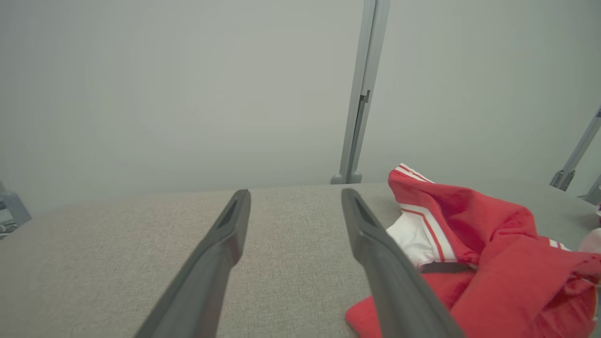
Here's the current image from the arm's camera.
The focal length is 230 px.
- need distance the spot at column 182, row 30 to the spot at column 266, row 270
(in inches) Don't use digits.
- twenty-two inches
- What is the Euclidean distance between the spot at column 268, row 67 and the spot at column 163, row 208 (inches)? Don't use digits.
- sixteen inches
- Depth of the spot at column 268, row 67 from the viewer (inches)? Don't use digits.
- twenty-three inches
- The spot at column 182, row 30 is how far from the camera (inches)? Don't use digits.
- twenty inches
